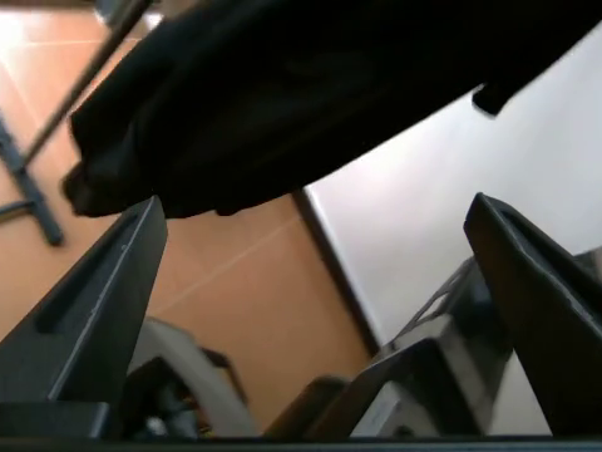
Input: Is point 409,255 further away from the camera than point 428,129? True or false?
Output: true
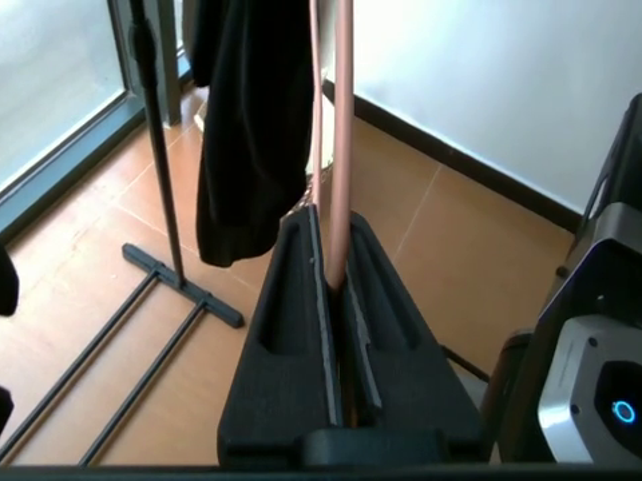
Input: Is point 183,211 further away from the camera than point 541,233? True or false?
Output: false
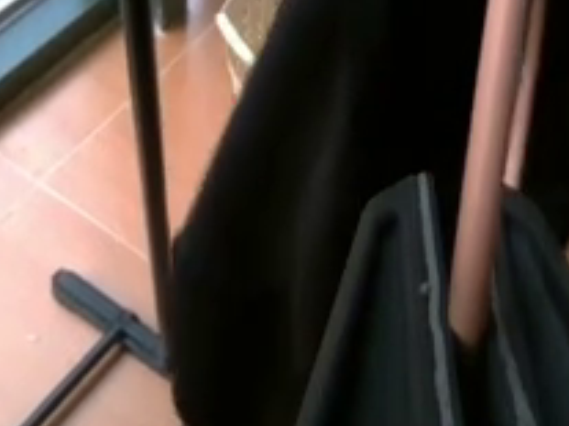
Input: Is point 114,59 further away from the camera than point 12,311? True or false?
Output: true
